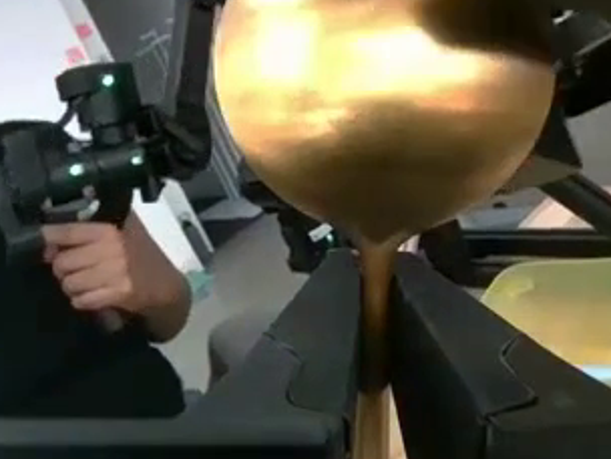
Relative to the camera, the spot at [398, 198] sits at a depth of 8.9 centimetres.
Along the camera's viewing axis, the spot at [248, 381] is 6.6 centimetres out.
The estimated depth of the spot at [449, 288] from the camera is 9.2 centimetres.
